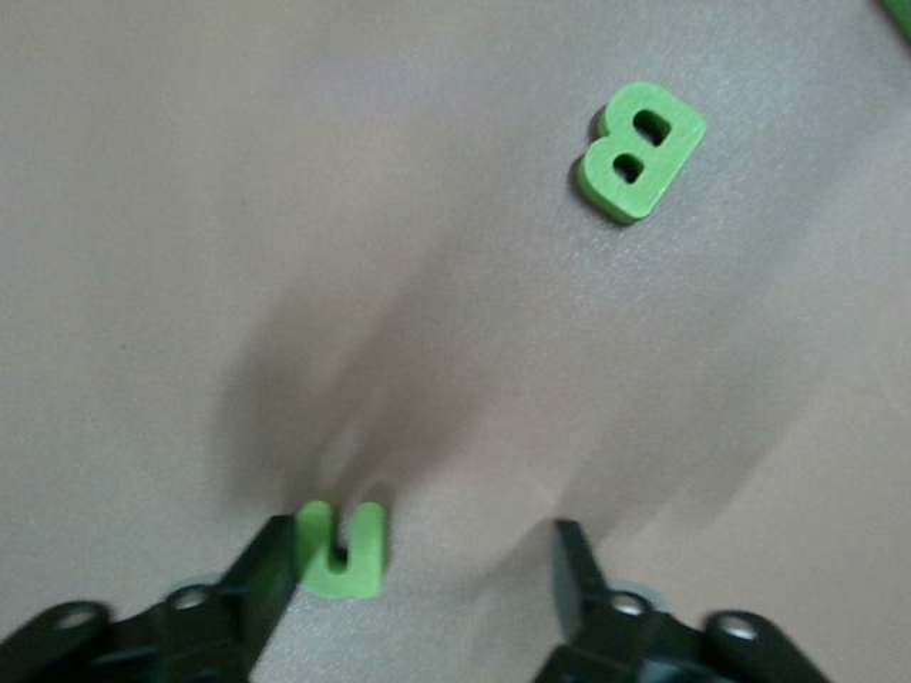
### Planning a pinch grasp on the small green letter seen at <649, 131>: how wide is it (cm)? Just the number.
3.2

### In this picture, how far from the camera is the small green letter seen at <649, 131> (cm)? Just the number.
14.4

